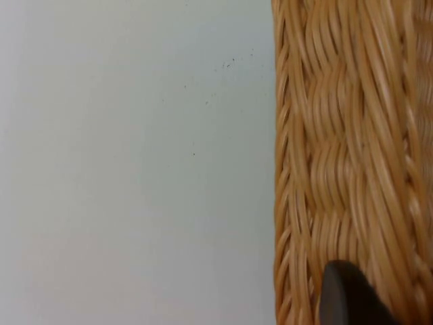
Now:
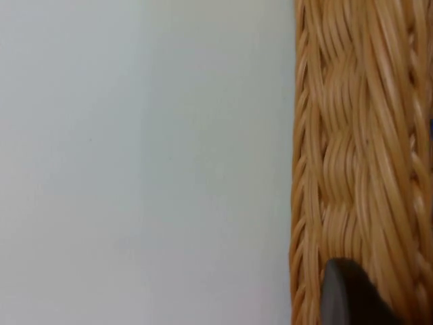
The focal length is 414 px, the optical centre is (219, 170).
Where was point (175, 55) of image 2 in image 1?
[67, 68]
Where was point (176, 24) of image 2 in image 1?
[67, 45]
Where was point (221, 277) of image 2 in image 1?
[110, 235]
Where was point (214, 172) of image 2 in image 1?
[103, 156]
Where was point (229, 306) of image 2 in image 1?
[117, 256]
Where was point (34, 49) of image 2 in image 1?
out of view
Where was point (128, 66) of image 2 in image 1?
[29, 77]
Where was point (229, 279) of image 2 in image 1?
[117, 237]
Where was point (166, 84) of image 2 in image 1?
[60, 89]
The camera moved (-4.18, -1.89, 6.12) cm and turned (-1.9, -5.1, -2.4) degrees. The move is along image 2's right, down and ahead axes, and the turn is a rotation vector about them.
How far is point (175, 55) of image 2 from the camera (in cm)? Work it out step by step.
Same point in image 1: (67, 68)
Lens distortion: small
Without the rotation = (67, 68) rotated by (1.9, 5.1, 2.4) degrees = (111, 51)
Parallax in x = 111 - 175 = -64 px
Pixels from centre = 111 - 219 = -108 px
Depth = (focal length * move right - pixels from centre * move ahead) / parallax = (414 * (-4.18) - (-108) * 6.12) / (-64) = (-1730.52 - (-660.96)) / (-64) = -1069.56 / (-64) = 16.7 cm
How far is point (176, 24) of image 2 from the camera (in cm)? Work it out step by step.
Same point in image 1: (67, 45)
Lens distortion: small
Without the rotation = (67, 45) rotated by (1.9, 5.1, 2.4) degrees = (112, 28)
Parallax in x = 112 - 176 = -64 px
Pixels from centre = 112 - 219 = -107 px
Depth = (focal length * move right - pixels from centre * move ahead) / parallax = (414 * (-4.18) - (-107) * 6.12) / (-64) = (-1730.52 - (-654.84)) / (-64) = -1075.68 / (-64) = 16.8 cm
